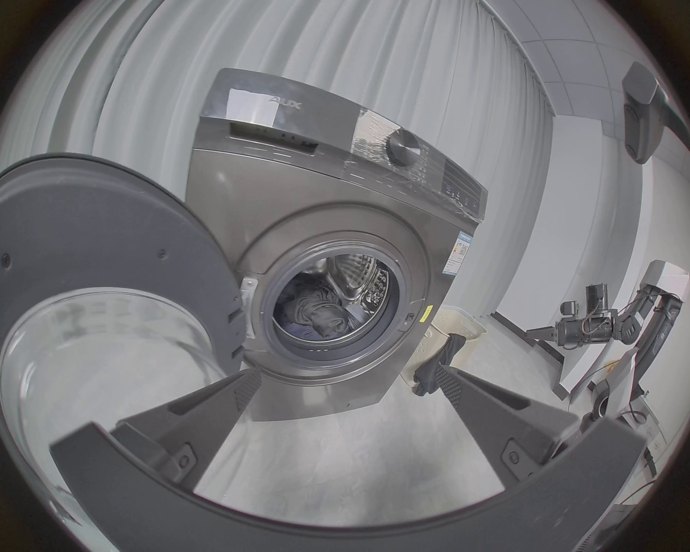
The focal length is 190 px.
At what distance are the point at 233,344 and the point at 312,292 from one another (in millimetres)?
390

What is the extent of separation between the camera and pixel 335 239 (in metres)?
0.312

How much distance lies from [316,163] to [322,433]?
2.462ft

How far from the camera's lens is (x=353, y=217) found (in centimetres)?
30.5

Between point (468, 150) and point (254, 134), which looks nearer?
point (254, 134)

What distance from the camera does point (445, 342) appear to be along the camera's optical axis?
0.665 meters

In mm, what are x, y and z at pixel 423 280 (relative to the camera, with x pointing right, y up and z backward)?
(189, -13, -426)

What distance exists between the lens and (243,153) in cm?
20.1

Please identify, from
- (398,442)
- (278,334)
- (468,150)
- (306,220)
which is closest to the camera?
(306,220)

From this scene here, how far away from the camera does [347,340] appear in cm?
52.0

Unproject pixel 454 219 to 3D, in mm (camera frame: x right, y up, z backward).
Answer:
(242, 122, -365)

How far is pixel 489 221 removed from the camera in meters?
1.111

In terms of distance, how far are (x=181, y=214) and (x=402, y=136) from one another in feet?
1.010

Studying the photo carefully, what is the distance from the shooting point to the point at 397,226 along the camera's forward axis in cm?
33.5

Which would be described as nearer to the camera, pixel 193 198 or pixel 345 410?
pixel 193 198

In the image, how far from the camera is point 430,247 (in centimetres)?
37.9

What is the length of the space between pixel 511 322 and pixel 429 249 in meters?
2.386

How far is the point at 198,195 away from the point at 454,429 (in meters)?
1.120

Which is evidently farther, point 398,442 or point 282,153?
point 398,442

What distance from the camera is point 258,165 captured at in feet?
0.703

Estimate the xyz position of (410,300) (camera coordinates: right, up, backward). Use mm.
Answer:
(165, -64, -447)

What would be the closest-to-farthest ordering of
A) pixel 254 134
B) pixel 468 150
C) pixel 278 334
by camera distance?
pixel 254 134 < pixel 278 334 < pixel 468 150

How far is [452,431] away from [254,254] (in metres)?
0.995
